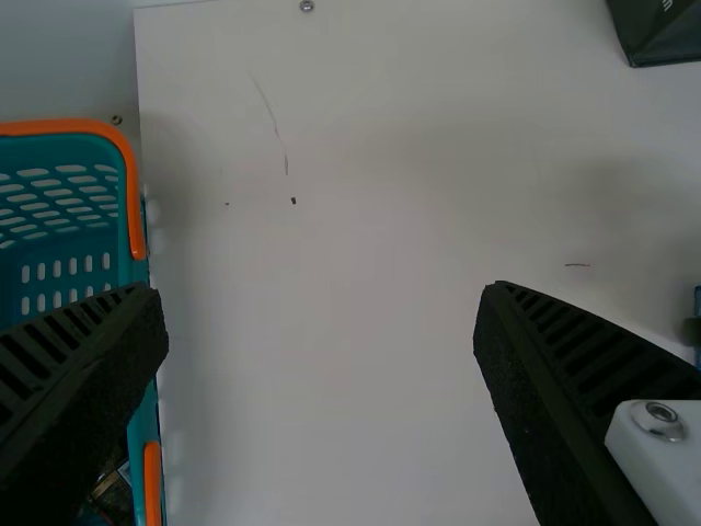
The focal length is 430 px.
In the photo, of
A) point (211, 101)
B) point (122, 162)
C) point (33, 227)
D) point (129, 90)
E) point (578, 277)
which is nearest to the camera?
point (122, 162)

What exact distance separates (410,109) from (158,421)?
0.343 m

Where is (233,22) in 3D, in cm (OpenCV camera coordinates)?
(-11.7, -23.4, 42.3)

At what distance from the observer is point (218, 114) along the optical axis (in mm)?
399

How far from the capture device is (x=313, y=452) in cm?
33.0

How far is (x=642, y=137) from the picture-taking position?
40.4cm

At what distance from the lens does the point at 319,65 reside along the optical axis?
415 millimetres

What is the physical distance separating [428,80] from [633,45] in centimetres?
19.8

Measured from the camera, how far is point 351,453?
33.1cm

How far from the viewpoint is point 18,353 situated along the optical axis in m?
0.083

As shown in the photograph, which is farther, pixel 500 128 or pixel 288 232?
pixel 500 128

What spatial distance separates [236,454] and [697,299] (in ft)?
1.331

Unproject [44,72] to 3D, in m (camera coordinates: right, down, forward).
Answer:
(-0.343, -0.206, 0.474)

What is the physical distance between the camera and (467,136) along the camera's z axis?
402 mm

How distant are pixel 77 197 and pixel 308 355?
11.50 inches

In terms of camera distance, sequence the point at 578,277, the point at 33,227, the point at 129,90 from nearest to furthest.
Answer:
1. the point at 578,277
2. the point at 33,227
3. the point at 129,90

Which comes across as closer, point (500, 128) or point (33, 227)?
point (500, 128)

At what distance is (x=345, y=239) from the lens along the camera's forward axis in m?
0.373

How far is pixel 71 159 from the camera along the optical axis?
36.9cm

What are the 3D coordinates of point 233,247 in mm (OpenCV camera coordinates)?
(-101, -8, 369)

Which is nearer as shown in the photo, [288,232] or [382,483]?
[382,483]

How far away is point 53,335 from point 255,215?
11.64 inches

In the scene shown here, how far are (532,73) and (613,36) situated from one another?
0.098m
